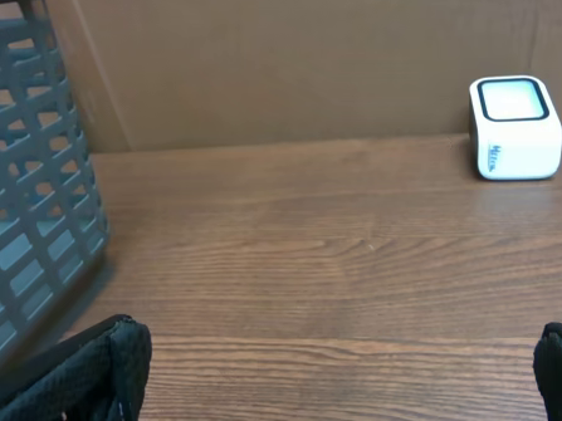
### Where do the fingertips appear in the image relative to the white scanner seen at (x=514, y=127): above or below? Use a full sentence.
In the image, the fingertips are below the white scanner seen at (x=514, y=127).

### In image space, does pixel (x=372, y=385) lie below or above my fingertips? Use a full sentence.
In the picture, pixel (x=372, y=385) is below the fingertips.

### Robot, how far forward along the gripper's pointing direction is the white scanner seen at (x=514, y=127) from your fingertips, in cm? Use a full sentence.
Looking down the gripper's axis, the fingertips are behind the white scanner seen at (x=514, y=127) by 36.4 centimeters.

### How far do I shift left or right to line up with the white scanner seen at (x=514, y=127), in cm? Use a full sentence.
To line the gripper up with the white scanner seen at (x=514, y=127), it needs to move 19.3 centimeters to the right.

